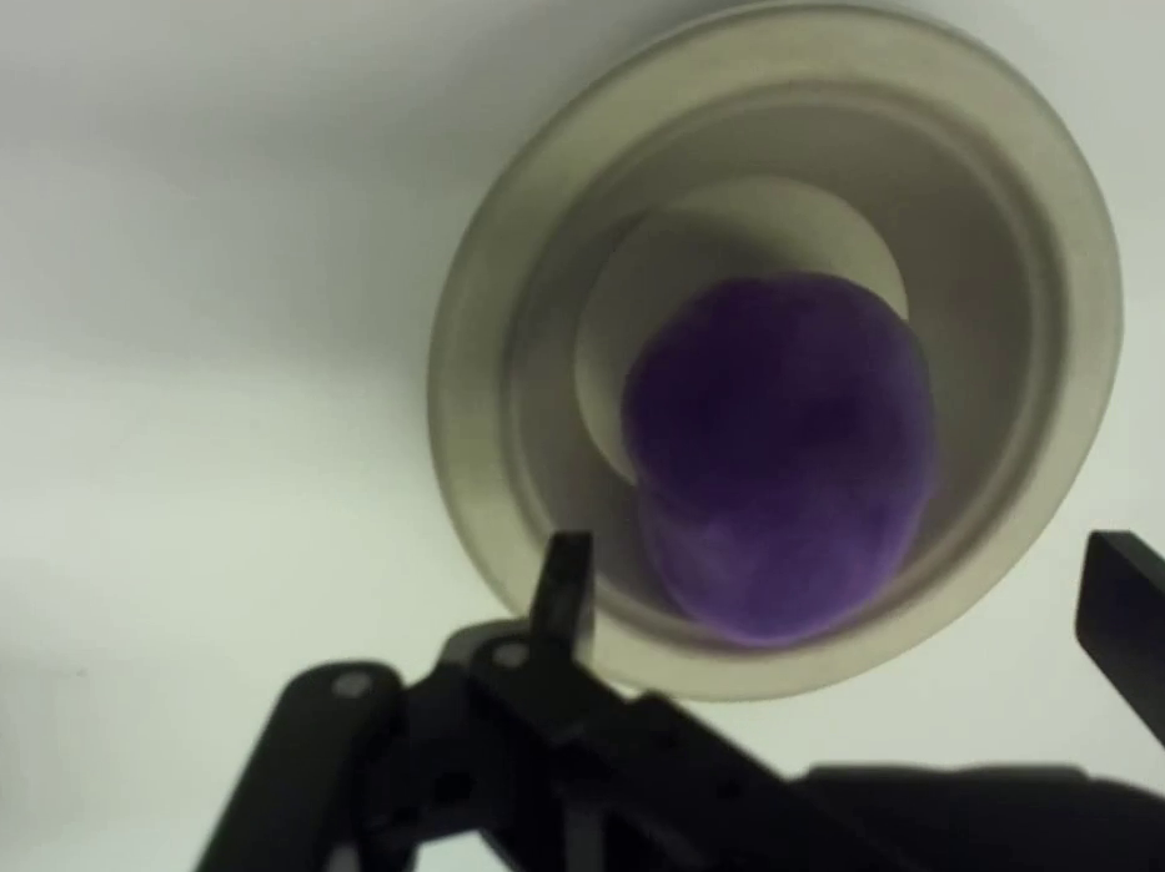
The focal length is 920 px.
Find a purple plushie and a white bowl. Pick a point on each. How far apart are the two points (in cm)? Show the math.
Purple plushie: at (779, 394), depth ≈ 17.3 cm
White bowl: at (840, 97), depth ≈ 18.6 cm
Gap across the image ≈ 6.3 cm
Depth gap = 18.6 - 17.3 = 1.3 cm
Straight-line distance = √(gap across the image² + depth gap²) = √(6.3² + 1.3²) = 6.4 cm
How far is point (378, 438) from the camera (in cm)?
21.5
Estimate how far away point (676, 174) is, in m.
0.203
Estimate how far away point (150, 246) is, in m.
0.188
